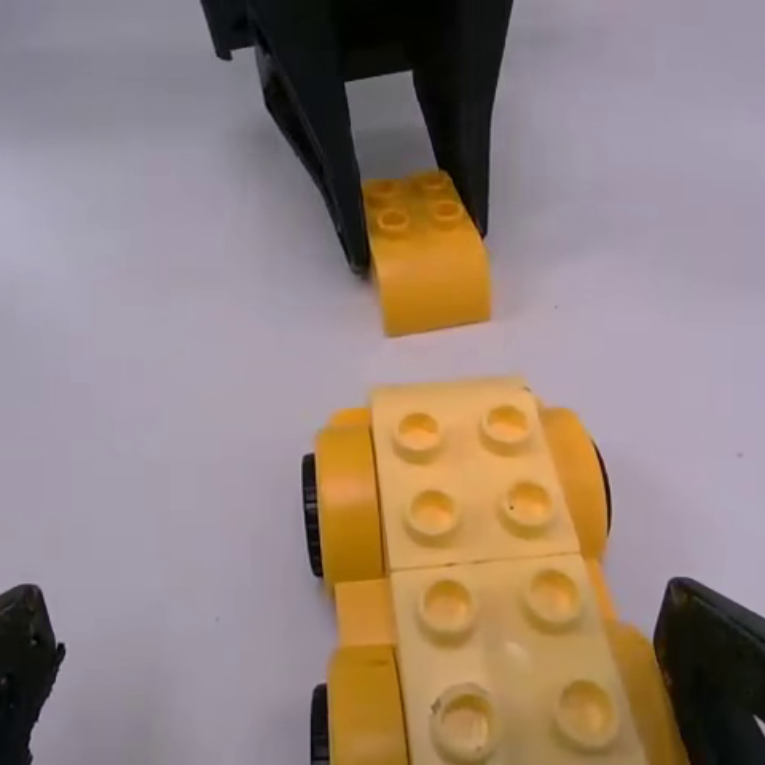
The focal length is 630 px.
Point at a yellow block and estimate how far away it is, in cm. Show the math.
Location: (429, 254)
Edges: (372, 260), (482, 242)
Apparent size = sqrt((482 - 372)^2 + (260 - 242)^2) = 111 px
Real size: about 3.3 cm
Distance from the camera = focal length * real size / apparent size = 630 * 3.3 / 111 = 18.7 cm
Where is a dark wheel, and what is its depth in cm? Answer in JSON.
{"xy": [311, 525], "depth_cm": 12.2}
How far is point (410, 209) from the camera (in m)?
0.190
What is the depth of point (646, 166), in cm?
23.3
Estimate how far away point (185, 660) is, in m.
0.132
